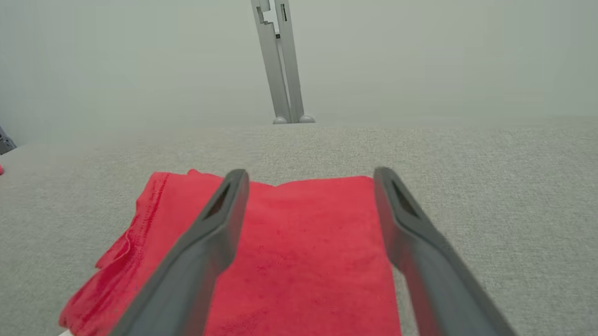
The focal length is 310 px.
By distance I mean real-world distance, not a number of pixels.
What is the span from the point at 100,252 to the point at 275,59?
1.855 ft

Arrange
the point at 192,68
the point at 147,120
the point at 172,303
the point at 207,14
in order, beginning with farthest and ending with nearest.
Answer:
1. the point at 147,120
2. the point at 192,68
3. the point at 207,14
4. the point at 172,303

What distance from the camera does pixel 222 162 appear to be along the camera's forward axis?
0.39m

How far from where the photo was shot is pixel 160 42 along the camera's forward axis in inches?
29.87

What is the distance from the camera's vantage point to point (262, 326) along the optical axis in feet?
0.63

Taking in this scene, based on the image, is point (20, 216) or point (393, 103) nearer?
point (20, 216)

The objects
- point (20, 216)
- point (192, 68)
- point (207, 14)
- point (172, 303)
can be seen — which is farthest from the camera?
point (192, 68)

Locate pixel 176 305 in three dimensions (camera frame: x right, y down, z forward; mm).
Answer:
(-24, 28, 64)

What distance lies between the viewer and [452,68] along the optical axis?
65.8 cm

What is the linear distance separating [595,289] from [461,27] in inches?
22.10

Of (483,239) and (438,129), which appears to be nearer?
(483,239)

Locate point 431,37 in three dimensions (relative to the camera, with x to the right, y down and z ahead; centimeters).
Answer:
(27.3, -26.8, 63.1)

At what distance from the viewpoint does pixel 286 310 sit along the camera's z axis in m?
0.19

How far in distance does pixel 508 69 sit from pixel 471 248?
22.34 inches

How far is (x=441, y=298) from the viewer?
65 mm

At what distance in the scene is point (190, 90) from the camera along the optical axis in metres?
0.82

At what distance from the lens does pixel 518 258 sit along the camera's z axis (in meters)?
0.23

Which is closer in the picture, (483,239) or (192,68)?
(483,239)

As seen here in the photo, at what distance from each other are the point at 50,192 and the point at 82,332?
11.07 inches

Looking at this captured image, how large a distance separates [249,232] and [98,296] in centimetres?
10.8

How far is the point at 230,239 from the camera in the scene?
88mm

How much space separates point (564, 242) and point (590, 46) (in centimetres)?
58.3

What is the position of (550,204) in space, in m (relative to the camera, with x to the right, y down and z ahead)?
(0.214, 0.031, 0.263)
